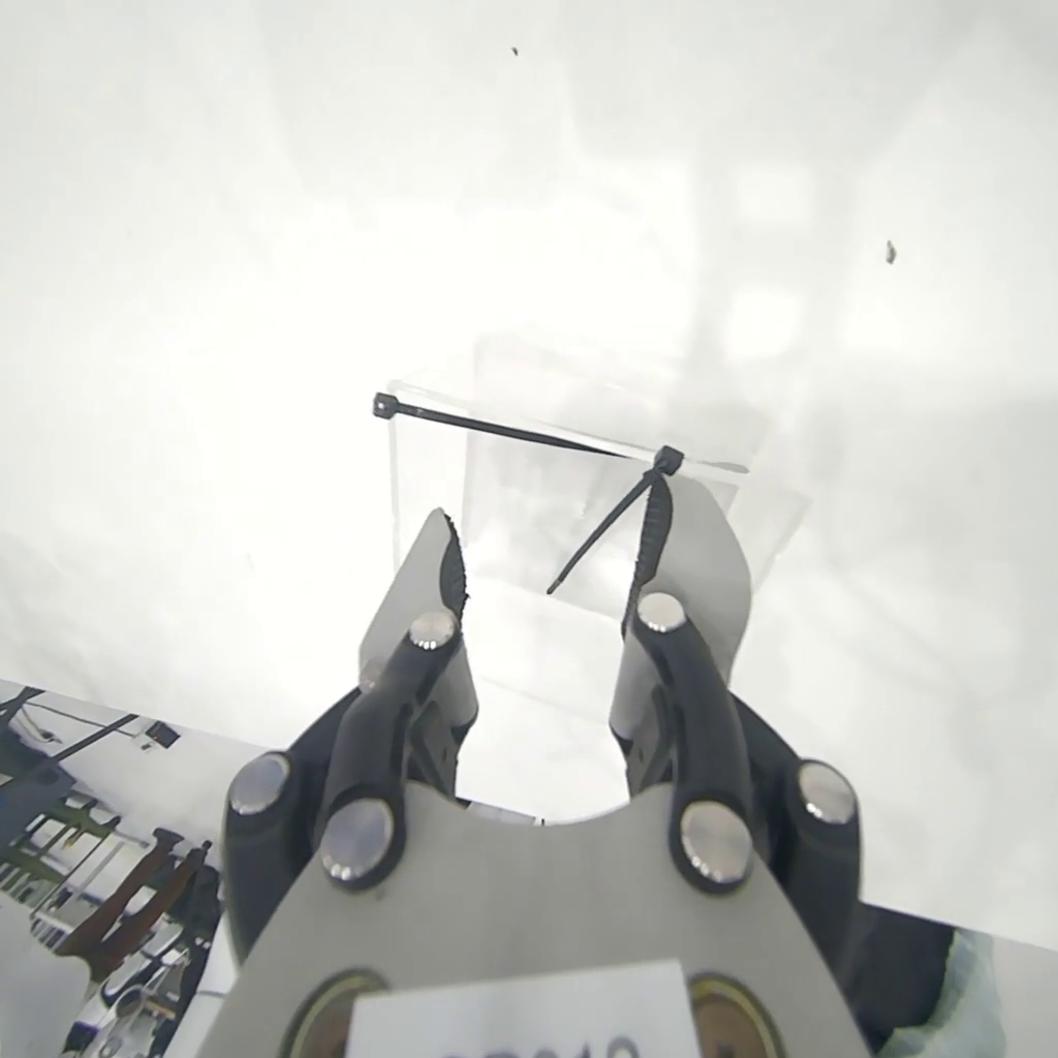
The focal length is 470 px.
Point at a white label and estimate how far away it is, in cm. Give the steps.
Pixel: (616, 1028)
Edge pixels: (350, 1025), (692, 1025)
Size in pixels = 692 - 350 = 342 px
Actual size ≈ 3.3 cm
Distance = focal length × actual size / size in pixels = 470 × 3.3 / 342 = 4.5 cm
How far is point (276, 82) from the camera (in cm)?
11.2
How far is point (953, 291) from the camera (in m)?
0.103
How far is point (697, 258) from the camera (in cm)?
11.1
